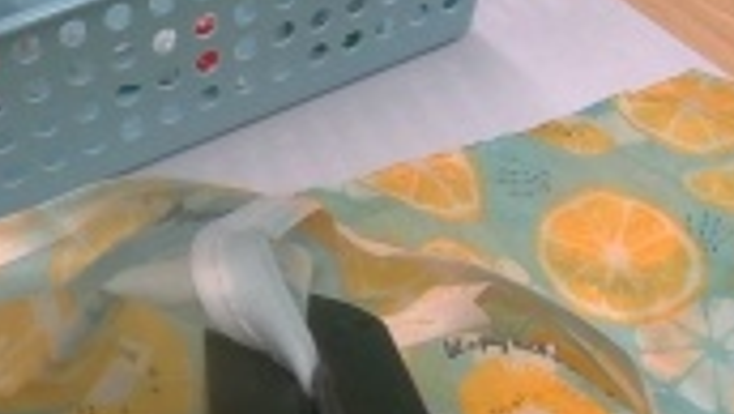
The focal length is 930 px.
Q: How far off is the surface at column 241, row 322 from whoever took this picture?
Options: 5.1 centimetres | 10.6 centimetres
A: 10.6 centimetres
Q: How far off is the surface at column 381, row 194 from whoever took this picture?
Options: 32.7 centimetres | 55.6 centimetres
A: 32.7 centimetres
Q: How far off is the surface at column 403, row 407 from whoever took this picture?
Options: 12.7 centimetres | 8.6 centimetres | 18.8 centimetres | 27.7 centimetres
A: 8.6 centimetres
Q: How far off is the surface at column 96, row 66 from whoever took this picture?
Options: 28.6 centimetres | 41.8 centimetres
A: 28.6 centimetres
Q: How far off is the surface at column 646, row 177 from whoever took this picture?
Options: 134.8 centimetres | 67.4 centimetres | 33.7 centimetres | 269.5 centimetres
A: 33.7 centimetres
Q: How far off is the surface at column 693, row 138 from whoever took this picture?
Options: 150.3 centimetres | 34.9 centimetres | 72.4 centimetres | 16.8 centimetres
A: 34.9 centimetres
